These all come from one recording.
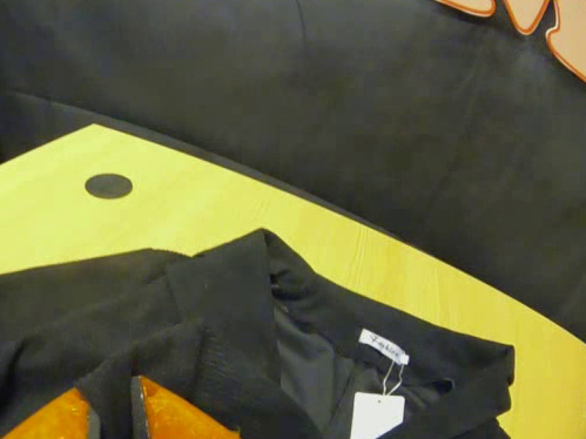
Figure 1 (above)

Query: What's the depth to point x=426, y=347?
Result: Approximately 30.2 centimeters.
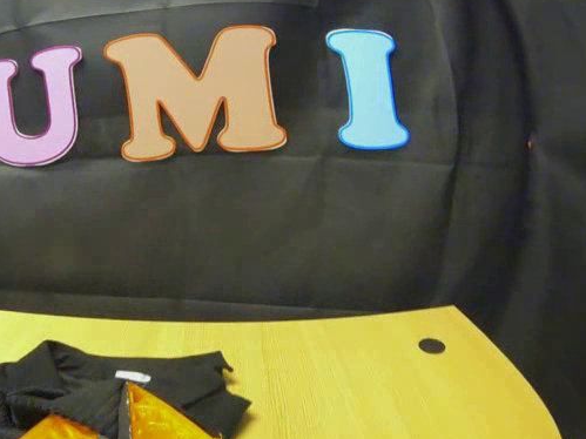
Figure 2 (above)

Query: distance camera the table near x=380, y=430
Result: Approximately 41.0 centimeters.
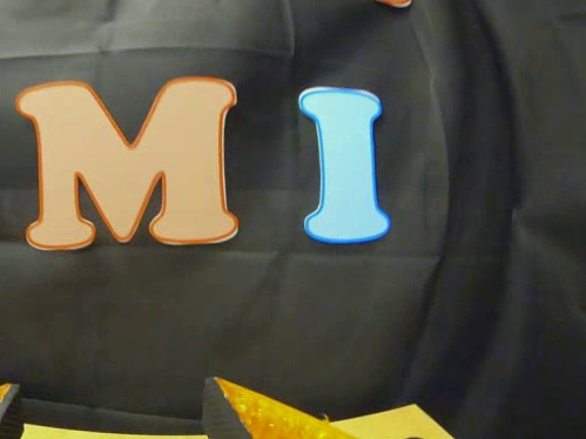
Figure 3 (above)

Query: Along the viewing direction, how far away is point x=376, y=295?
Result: Approximately 69.7 centimeters.
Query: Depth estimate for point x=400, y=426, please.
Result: Approximately 59.9 centimeters.
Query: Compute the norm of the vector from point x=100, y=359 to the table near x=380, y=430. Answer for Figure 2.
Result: Approximately 40.5 centimeters.
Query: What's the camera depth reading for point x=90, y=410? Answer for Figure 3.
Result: Approximately 52.8 centimeters.
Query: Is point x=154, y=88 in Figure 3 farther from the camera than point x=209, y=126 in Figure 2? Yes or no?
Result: No.
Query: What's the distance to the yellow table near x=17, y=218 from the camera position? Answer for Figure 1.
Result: Approximately 26.7 centimeters.
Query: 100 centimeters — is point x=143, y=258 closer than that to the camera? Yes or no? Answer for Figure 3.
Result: Yes.
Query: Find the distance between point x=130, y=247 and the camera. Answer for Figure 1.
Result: Approximately 29.0 centimeters.
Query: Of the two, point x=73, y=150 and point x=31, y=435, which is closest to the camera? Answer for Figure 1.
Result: Point x=31, y=435.
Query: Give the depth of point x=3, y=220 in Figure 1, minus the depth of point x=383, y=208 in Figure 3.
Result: -44.0 centimeters.
